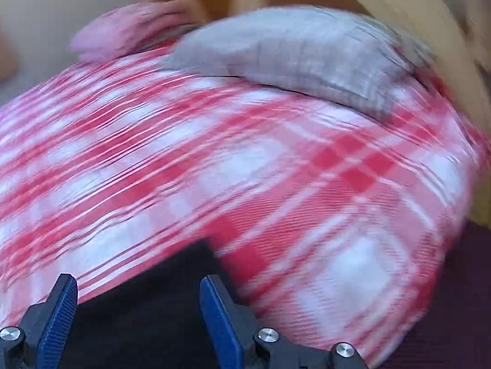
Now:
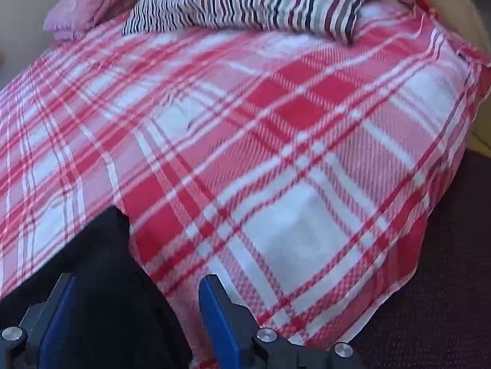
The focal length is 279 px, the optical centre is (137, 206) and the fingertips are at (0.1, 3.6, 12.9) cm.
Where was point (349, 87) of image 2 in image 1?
[388, 161]
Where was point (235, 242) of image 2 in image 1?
[316, 277]
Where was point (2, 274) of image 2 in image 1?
[36, 289]
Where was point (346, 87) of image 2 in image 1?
[385, 161]
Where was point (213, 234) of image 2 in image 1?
[296, 270]
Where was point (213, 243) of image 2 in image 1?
[296, 277]
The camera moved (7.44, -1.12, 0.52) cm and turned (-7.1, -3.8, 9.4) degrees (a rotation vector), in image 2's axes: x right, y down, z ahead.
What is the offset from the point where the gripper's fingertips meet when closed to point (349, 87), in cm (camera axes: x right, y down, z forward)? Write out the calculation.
Match in image 1: (388, 161)
Lens distortion: too large to triangulate
Depth ≈ 14.3 cm
Right of the camera ≈ 15.4 cm
Down from the camera ≈ -8.6 cm
Offset = (right, down, depth) - fingertips = (15.4, -8.6, 14.3) - (0.1, 3.6, 12.9) = (15.3, -12.2, 1.4) cm
Between the fingers? no
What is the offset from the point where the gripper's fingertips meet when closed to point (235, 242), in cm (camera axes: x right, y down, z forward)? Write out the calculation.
Match in image 1: (316, 277)
Lens distortion: too large to triangulate
Depth ≈ 13.6 cm
Right of the camera ≈ 5.1 cm
Down from the camera ≈ 1.8 cm
Offset = (right, down, depth) - fingertips = (5.1, 1.8, 13.6) - (0.1, 3.6, 12.9) = (5.0, -1.8, 0.7) cm
Between the fingers? maybe
